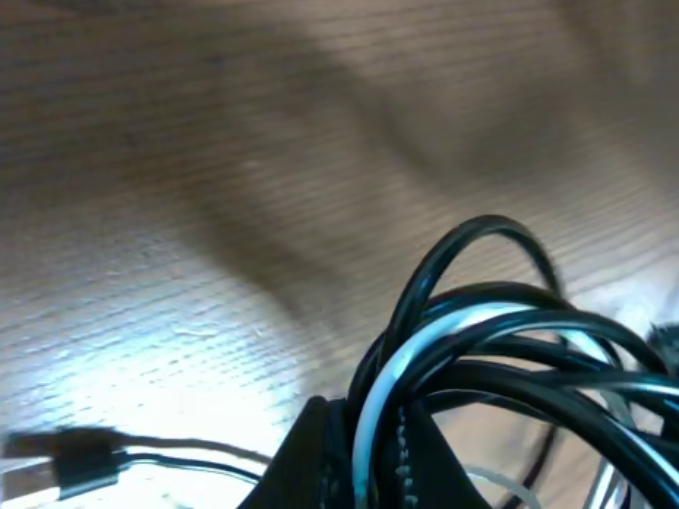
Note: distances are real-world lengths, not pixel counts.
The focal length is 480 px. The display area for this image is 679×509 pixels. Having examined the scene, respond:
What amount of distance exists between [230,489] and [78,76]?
0.488 feet

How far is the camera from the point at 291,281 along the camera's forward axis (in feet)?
0.59

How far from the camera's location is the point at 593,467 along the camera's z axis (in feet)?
0.90

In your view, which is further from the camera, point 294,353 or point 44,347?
point 294,353

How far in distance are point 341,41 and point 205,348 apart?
0.12 metres

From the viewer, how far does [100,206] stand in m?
0.15

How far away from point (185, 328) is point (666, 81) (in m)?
0.29

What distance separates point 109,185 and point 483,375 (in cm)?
12.4

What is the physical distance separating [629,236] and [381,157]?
171 mm

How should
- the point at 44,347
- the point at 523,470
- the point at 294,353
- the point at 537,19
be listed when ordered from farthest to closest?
the point at 523,470
the point at 537,19
the point at 294,353
the point at 44,347

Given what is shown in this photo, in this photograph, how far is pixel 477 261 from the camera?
0.728 ft

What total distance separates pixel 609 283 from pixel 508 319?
201 millimetres

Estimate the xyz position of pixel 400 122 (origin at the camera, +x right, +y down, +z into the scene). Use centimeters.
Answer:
(2.5, -5.4, 19.2)

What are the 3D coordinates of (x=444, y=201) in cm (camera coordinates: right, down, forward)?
(4.6, -2.3, 20.6)

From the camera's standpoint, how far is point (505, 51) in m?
0.21

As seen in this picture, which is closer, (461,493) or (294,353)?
(461,493)

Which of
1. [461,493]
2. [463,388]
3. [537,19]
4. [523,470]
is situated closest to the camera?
[461,493]

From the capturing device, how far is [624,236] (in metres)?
0.26

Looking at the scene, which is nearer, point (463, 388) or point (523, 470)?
point (463, 388)

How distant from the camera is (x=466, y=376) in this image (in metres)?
0.09

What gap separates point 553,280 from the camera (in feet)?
0.76

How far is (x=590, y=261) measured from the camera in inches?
9.91

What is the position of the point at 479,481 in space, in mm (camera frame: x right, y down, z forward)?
(71, 115, 234)
